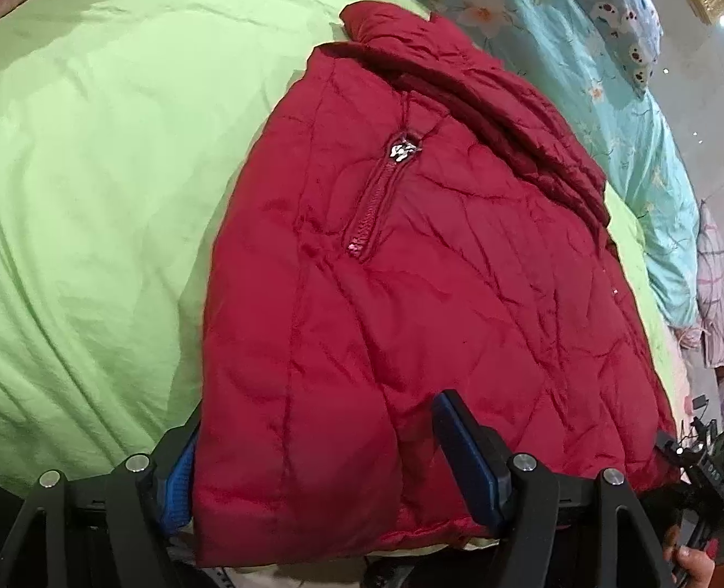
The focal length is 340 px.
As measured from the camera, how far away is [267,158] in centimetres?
14.2

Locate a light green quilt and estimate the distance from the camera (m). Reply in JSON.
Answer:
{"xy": [76, 194], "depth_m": 0.112}

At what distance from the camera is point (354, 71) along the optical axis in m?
0.23

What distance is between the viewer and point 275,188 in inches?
5.23

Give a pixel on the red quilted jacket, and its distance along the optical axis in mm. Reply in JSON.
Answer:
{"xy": [404, 276], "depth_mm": 151}

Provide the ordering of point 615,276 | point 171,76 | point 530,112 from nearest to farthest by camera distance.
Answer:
1. point 171,76
2. point 530,112
3. point 615,276

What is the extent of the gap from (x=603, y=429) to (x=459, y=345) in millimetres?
175

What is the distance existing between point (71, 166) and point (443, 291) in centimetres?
20.5

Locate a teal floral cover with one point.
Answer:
(567, 46)

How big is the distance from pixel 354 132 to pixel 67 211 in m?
0.17

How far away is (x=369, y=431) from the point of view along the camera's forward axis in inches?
4.09

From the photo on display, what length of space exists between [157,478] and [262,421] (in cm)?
3.4

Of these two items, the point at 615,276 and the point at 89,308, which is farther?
the point at 615,276

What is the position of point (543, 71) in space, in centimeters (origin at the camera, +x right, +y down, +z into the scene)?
(38.0, -45.2, 49.9)

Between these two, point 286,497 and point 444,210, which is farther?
point 444,210

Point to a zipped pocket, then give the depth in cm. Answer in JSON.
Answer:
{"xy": [376, 205], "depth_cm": 17.1}

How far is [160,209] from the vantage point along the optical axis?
13.4cm

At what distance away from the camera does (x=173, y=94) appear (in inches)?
6.59

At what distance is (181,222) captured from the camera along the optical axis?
138 mm

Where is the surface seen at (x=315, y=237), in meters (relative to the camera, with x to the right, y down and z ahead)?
(-0.019, -0.023, 0.135)

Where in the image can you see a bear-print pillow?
(616, 3)

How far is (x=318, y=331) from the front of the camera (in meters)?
0.11
